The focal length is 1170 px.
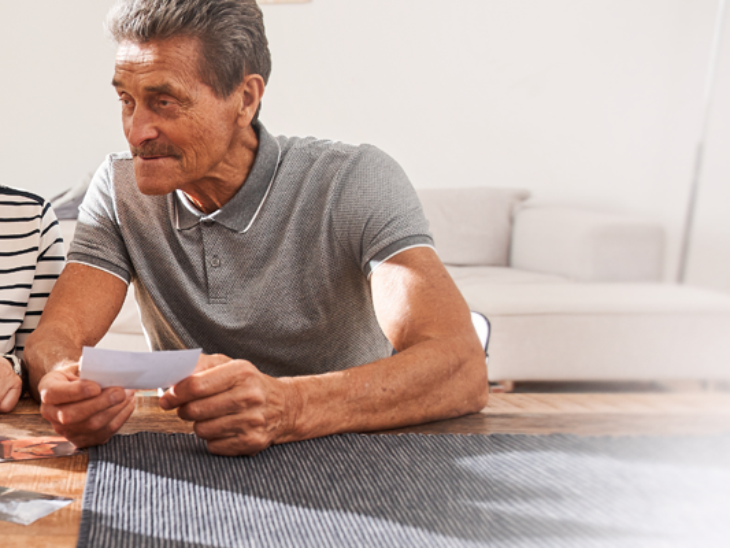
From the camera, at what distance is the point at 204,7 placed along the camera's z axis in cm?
143

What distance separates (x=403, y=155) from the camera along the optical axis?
490 centimetres

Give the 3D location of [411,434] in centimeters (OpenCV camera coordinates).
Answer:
(4, 16, 115)

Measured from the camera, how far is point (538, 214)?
422 centimetres

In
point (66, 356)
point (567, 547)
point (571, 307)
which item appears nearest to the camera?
point (567, 547)

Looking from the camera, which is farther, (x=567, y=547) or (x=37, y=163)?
(x=37, y=163)

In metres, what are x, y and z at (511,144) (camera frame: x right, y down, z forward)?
(0.54, -0.50, 4.60)

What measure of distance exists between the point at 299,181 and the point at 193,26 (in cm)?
27

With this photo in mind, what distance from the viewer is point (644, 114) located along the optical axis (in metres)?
0.68

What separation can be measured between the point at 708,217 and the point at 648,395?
6.0 inches

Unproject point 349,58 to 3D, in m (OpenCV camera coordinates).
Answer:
(-0.08, -0.90, 4.87)

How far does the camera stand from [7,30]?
15.9ft

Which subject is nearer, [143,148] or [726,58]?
[726,58]

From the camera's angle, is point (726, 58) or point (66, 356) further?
point (66, 356)

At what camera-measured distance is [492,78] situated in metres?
4.62

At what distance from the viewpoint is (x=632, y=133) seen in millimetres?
671

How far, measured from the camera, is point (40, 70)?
16.1ft

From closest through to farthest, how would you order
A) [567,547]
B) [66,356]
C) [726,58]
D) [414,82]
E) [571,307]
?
[726,58], [567,547], [66,356], [571,307], [414,82]

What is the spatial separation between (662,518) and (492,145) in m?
4.38

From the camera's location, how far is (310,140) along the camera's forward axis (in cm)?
169

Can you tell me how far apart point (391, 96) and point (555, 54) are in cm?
410

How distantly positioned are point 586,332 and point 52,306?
2345mm

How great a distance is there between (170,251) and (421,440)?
63 centimetres
